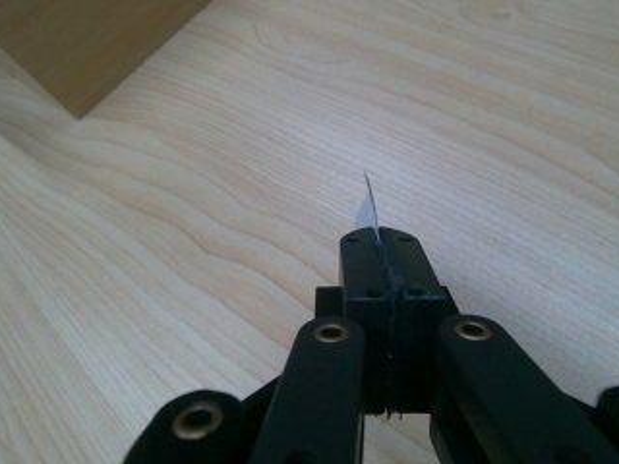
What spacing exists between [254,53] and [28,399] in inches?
8.20

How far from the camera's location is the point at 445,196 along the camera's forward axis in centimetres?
17.5

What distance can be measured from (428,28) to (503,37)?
0.041 m

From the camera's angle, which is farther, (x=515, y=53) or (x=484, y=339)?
(x=515, y=53)

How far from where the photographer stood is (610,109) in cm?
17.2

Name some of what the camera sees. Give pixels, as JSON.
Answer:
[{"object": "tea bag", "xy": [368, 205]}]

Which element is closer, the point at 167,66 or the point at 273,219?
the point at 273,219

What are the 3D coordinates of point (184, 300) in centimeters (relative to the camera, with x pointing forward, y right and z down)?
(18.6, -5.3, 3.0)

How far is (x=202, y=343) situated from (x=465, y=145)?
141mm

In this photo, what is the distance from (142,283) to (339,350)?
5.96 inches

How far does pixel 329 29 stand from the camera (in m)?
0.246

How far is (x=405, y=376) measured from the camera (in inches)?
3.17

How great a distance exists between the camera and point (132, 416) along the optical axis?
168 millimetres

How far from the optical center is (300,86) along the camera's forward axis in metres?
0.230

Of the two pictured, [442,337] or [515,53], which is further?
[515,53]

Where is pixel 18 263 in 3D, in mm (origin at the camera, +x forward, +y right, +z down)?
(222, -147, 16)

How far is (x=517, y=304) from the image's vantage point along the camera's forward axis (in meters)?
0.147

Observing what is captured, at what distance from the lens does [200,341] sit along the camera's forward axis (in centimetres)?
17.5
